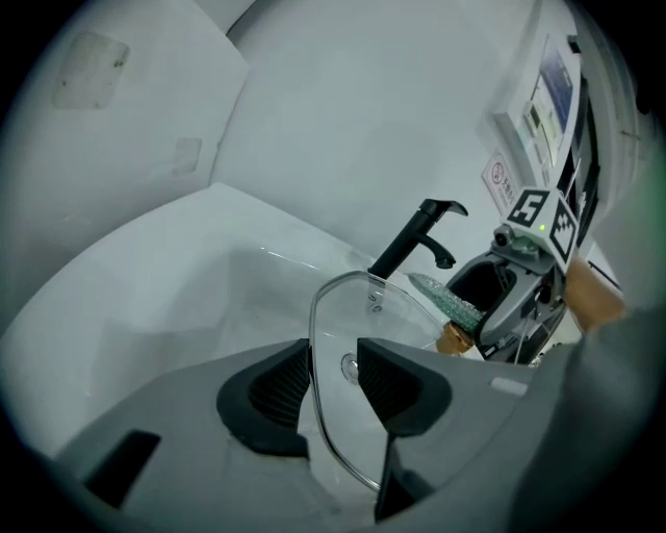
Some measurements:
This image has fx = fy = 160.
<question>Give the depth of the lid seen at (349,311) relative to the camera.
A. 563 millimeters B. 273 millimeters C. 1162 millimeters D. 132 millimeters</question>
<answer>B</answer>
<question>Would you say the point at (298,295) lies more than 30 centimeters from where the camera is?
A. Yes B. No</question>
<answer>B</answer>
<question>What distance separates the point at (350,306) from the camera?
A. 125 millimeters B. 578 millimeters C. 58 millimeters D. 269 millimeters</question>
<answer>D</answer>
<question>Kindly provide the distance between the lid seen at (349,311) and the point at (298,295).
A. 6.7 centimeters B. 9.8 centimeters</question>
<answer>B</answer>
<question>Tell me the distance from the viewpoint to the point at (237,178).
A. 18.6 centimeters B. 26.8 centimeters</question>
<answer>B</answer>
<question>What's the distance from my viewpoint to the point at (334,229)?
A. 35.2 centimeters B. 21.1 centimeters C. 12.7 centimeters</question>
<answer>A</answer>
